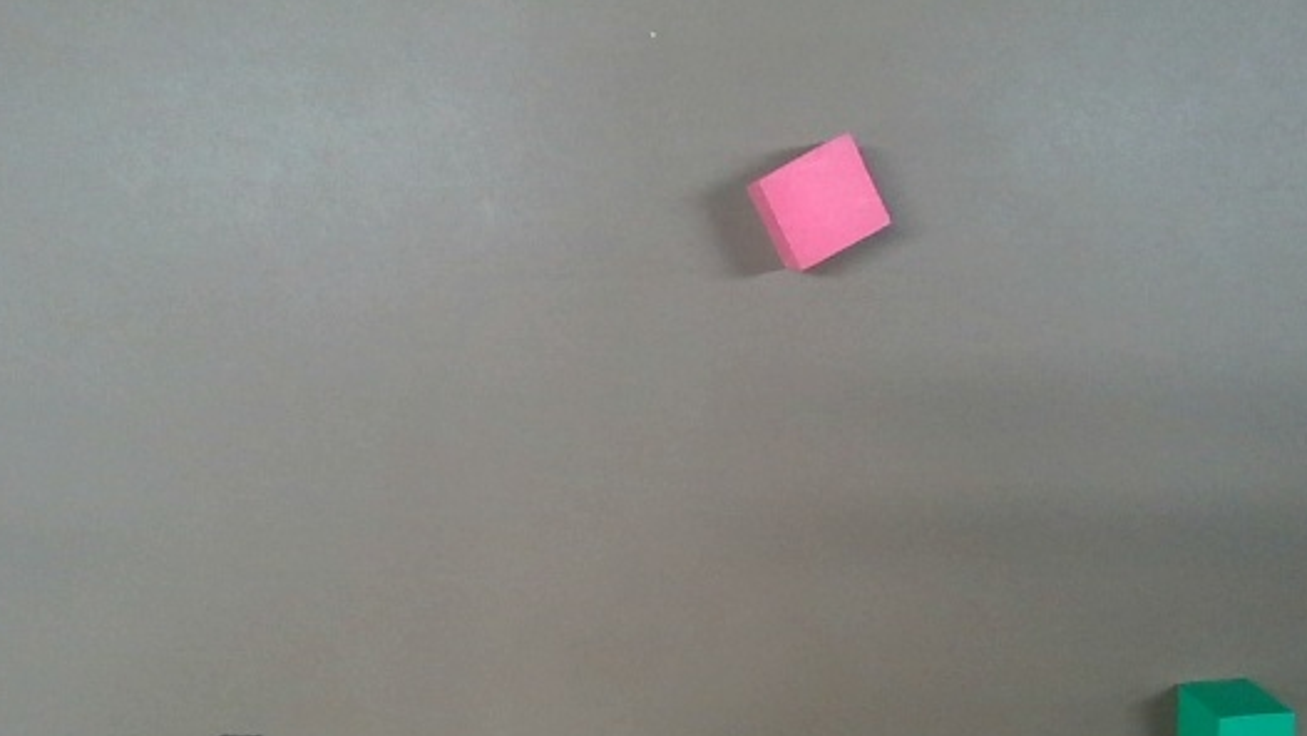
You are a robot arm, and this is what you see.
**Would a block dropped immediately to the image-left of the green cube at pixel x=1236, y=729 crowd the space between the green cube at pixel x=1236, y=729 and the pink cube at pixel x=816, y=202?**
Yes

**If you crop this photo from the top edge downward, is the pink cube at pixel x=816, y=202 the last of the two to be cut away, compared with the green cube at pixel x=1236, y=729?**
No

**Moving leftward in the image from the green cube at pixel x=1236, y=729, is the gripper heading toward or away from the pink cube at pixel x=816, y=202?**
Toward

